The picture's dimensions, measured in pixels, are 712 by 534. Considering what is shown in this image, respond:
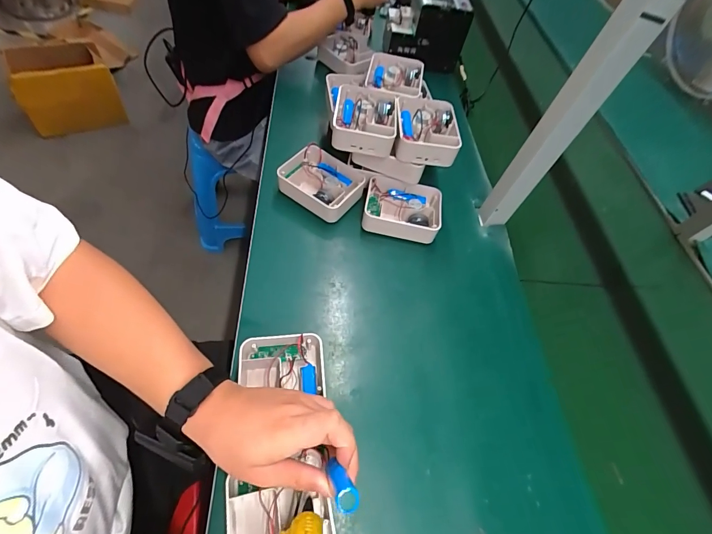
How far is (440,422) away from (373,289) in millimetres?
205

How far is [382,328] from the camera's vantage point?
511 millimetres

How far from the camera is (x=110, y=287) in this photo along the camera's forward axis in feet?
1.238

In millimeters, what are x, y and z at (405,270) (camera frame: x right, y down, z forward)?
(80, 5, 568)

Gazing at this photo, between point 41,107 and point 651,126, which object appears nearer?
point 651,126

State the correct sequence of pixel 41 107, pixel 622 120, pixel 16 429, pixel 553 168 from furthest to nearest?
pixel 41 107 → pixel 622 120 → pixel 553 168 → pixel 16 429

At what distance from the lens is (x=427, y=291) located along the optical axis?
556 millimetres

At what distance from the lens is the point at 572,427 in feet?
1.696

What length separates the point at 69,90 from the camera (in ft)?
4.375

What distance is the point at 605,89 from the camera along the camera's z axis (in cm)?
43.1

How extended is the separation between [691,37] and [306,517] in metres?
1.498

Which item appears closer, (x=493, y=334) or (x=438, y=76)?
(x=493, y=334)

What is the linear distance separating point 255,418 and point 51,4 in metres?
2.366

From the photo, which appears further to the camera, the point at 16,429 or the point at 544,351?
the point at 544,351

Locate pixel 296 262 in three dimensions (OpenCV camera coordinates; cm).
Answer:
(-9.9, -0.7, 58.8)

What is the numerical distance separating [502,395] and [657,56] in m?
1.303

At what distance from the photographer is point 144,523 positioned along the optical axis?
0.466 metres

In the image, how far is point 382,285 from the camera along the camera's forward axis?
548 mm

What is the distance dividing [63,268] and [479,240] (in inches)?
22.95

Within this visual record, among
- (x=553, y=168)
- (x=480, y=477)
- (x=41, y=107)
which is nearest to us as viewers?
(x=480, y=477)

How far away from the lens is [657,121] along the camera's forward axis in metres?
0.931

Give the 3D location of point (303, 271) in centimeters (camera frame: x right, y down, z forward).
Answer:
(-8.5, 0.7, 57.4)

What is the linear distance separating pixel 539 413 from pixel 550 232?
30.9cm
